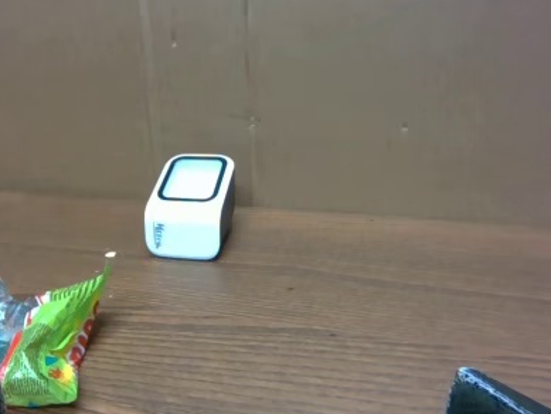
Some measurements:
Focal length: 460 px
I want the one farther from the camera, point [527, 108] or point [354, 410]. Point [527, 108]
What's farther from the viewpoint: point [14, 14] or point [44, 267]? Point [14, 14]
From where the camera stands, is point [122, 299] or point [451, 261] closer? Point [122, 299]
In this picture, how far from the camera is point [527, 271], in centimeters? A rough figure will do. 50 cm
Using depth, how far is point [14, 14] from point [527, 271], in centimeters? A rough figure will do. 73 cm
